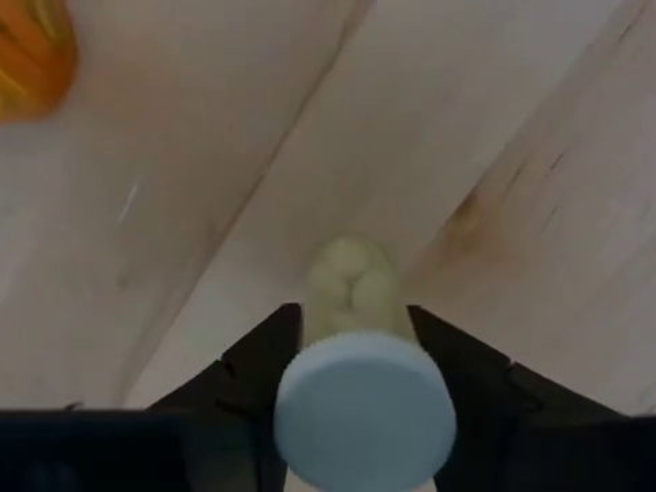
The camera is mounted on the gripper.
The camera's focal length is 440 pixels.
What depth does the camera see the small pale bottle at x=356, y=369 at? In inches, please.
2.4
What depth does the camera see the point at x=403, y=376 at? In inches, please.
2.4
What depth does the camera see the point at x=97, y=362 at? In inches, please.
4.7
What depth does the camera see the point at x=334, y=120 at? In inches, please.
4.0
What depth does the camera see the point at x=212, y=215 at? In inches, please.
4.2
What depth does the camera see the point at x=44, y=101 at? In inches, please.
3.8
